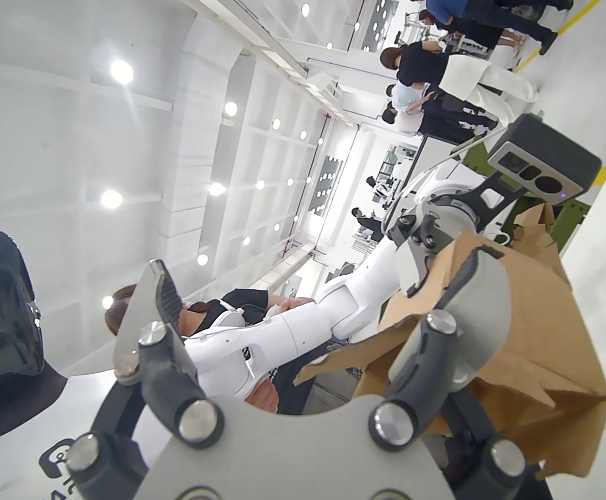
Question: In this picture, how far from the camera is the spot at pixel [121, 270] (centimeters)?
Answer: ~389.8cm

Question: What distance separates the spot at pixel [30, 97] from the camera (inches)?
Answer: ~90.0in

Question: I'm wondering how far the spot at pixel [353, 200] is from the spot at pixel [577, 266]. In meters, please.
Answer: ~6.181m

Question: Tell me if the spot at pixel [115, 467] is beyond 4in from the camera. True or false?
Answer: false

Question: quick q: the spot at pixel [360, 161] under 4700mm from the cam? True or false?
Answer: false

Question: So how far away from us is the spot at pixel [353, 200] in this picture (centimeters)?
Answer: ~638.7cm

